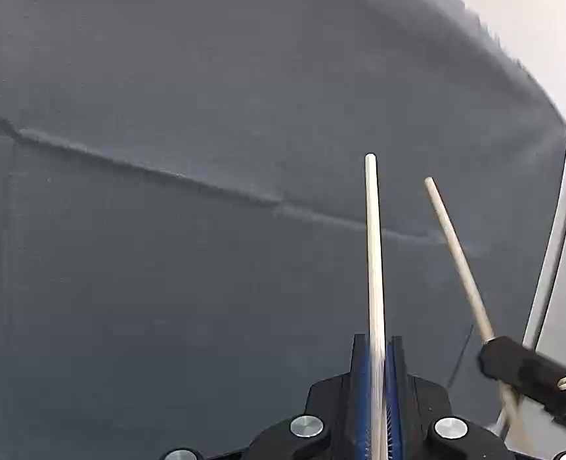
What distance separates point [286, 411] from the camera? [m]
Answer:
0.369 meters.
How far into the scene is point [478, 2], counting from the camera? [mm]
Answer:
418 millimeters.
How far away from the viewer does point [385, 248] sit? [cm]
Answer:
40.3 centimeters.
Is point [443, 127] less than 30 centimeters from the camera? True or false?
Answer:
False.
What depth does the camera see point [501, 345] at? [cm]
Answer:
15.5 centimeters.
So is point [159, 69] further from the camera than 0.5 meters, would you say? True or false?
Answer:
False.
